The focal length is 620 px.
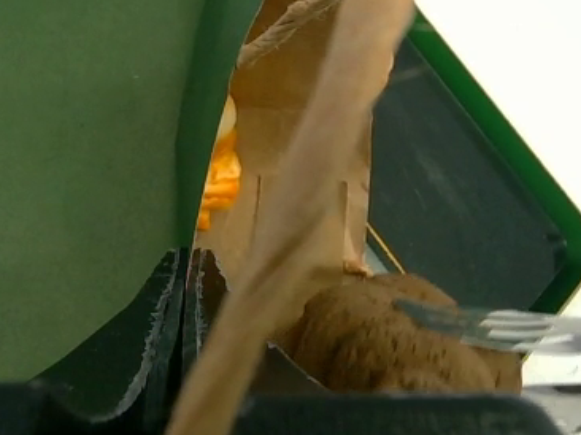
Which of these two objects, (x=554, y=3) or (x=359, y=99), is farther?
(x=554, y=3)

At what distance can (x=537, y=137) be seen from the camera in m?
0.560

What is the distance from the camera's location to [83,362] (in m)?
0.082

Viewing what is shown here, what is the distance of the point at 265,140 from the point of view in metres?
0.268

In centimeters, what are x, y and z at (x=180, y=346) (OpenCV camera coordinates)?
(-1.6, 1.9, 9.0)

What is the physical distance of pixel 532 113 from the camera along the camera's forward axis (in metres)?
0.568

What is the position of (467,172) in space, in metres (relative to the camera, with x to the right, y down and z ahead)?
(0.139, -0.037, 0.504)

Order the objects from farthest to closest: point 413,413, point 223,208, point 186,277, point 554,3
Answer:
point 554,3 > point 223,208 > point 186,277 > point 413,413

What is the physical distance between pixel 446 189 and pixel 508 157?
7.5 centimetres

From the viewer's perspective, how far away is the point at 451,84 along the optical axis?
52.3 centimetres

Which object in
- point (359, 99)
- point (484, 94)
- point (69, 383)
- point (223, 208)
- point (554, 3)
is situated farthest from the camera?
point (554, 3)

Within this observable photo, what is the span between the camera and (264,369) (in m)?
0.082

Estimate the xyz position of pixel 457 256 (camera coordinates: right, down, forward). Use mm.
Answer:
(121, 27, 470)

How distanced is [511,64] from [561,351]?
0.259 metres

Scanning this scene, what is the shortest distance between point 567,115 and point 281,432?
2.040ft

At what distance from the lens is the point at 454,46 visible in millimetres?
552

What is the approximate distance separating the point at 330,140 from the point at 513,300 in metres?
0.415

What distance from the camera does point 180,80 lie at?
0.604ft

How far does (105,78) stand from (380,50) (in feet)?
0.350

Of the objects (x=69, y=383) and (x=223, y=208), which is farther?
(x=223, y=208)

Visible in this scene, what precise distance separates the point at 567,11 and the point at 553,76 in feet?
0.333

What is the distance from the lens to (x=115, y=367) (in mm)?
81

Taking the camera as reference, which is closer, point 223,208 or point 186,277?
point 186,277
